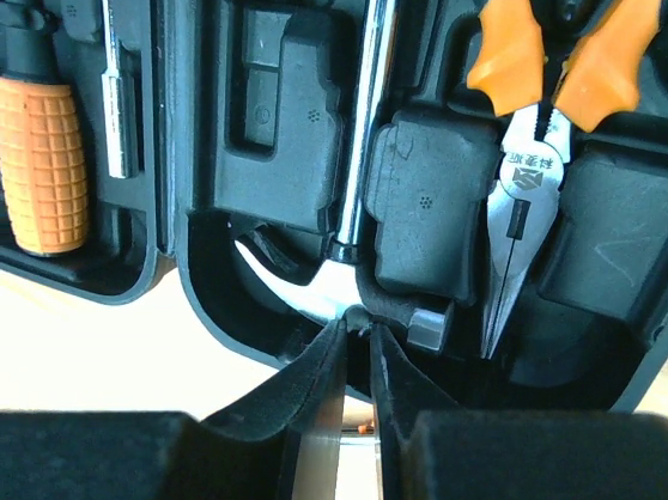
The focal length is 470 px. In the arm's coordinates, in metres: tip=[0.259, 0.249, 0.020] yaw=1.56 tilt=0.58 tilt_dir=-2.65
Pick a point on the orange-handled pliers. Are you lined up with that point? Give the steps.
Orange-handled pliers: at (596, 87)
Where the gripper would land: (359, 334)
Error right in the picture: about 0.058 m
Error up in the picture: about 0.073 m
Picture right, in the arm's axes = (cos(yaw), sin(yaw)) = (cos(1.56), sin(1.56)) = (0.011, 1.000)
Picture up, in the arm's axes = (-sin(yaw), cos(yaw)) = (-1.000, 0.011)
Move = error right * picture right + error up * picture up = 0.058 * (0.011, 1.000) + 0.073 * (-1.000, 0.011) = (-0.072, 0.059) m
Goal = tip + move = (0.259, 0.249) + (-0.072, 0.059) = (0.187, 0.308) m
Length of the move = sqrt((-0.072)^2 + 0.059^2) = 0.093 m
Lined up (within 0.02 m)? 0.093 >= 0.02, so no
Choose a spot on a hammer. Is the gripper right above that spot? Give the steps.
Hammer: at (341, 285)
Where the gripper would land: (359, 334)
Error right in the picture: about 0.000 m
Error up in the picture: about 0.022 m
Picture right, in the arm's axes = (cos(yaw), sin(yaw)) = (cos(1.56), sin(1.56)) = (0.011, 1.000)
Picture up, in the arm's axes = (-sin(yaw), cos(yaw)) = (-1.000, 0.011)
Move = error right * picture right + error up * picture up = 0.000 * (0.011, 1.000) + 0.022 * (-1.000, 0.011) = (-0.022, 0.000) m
Goal = tip + move = (0.259, 0.249) + (-0.022, 0.000) = (0.237, 0.249) m
Length of the move = sqrt((-0.022)^2 + 0.000^2) = 0.022 m
Lined up (within 0.02 m)? 0.022 >= 0.02, so no
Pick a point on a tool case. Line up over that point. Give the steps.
Tool case: at (243, 73)
Where the gripper would land: (359, 334)
Error right in the picture: about -0.025 m
Error up in the picture: about 0.077 m
Picture right, in the arm's axes = (cos(yaw), sin(yaw)) = (cos(1.56), sin(1.56)) = (0.011, 1.000)
Picture up, in the arm's axes = (-sin(yaw), cos(yaw)) = (-1.000, 0.011)
Move = error right * picture right + error up * picture up = -0.025 * (0.011, 1.000) + 0.077 * (-1.000, 0.011) = (-0.077, -0.024) m
Goal = tip + move = (0.259, 0.249) + (-0.077, -0.024) = (0.182, 0.225) m
Length of the move = sqrt((-0.077)^2 + (-0.024)^2) = 0.081 m
Lined up to begin with (within 0.02 m)? 0.081 >= 0.02, so no
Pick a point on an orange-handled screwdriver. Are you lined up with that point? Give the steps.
Orange-handled screwdriver: at (41, 141)
Where the gripper would land: (359, 334)
Error right in the picture: about -0.107 m
Error up in the picture: about 0.058 m
Picture right, in the arm's axes = (cos(yaw), sin(yaw)) = (cos(1.56), sin(1.56)) = (0.011, 1.000)
Picture up, in the arm's axes = (-sin(yaw), cos(yaw)) = (-1.000, 0.011)
Move = error right * picture right + error up * picture up = -0.107 * (0.011, 1.000) + 0.058 * (-1.000, 0.011) = (-0.059, -0.106) m
Goal = tip + move = (0.259, 0.249) + (-0.059, -0.106) = (0.200, 0.143) m
Length of the move = sqrt((-0.059)^2 + (-0.106)^2) = 0.121 m
Lined up (within 0.02 m)? 0.121 >= 0.02, so no
